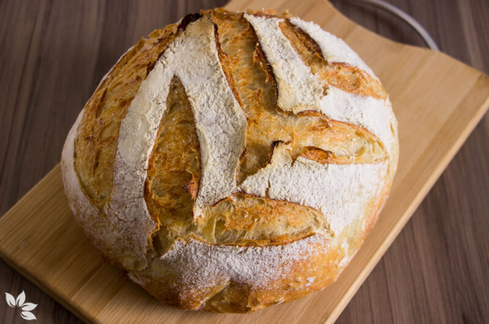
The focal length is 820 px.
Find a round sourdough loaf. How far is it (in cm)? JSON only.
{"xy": [233, 161], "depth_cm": 52.0}
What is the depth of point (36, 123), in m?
0.683
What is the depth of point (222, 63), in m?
0.544
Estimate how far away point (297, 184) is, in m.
0.523
